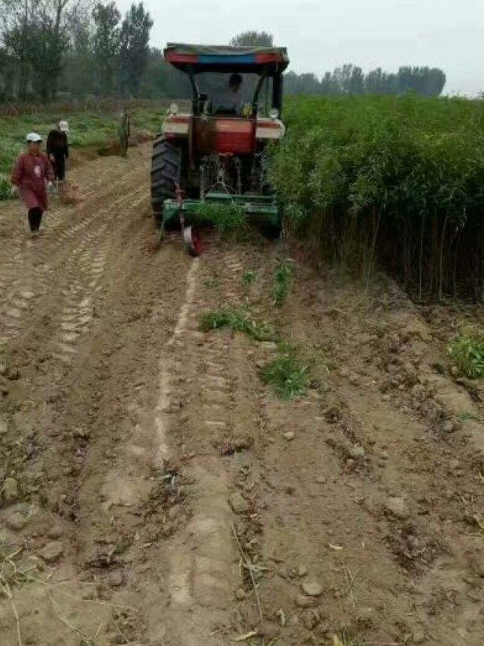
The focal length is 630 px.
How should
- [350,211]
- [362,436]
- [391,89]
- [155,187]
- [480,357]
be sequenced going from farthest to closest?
[391,89] → [155,187] → [350,211] → [480,357] → [362,436]

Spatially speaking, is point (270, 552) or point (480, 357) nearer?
point (270, 552)

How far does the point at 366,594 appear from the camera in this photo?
8.15 ft

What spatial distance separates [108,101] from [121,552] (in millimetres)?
29606

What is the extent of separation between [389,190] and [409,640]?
3.54m

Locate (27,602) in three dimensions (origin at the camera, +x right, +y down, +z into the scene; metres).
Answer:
(-0.82, 1.07, 2.45)

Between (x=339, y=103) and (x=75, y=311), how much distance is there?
20.3ft

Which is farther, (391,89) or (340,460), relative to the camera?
(391,89)

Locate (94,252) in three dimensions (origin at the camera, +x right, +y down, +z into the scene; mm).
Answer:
(-1648, -789, 6982)

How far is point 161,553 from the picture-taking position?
267cm

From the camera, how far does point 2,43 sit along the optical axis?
94.0ft

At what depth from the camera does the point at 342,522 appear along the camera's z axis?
2.86 metres

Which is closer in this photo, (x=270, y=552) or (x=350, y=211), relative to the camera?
(x=270, y=552)

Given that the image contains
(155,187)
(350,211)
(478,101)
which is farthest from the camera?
(155,187)

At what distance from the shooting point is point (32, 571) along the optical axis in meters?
2.60

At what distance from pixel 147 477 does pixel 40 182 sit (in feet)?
16.6

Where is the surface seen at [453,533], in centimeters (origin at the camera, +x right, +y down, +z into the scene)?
(95, 94, 286)

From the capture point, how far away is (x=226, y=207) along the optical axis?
273 inches

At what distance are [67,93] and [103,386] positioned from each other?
134 feet

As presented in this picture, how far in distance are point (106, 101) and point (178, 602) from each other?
29.9 m

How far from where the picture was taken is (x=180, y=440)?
341 cm

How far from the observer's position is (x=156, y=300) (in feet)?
18.1

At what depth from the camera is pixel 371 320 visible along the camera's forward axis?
16.4 ft
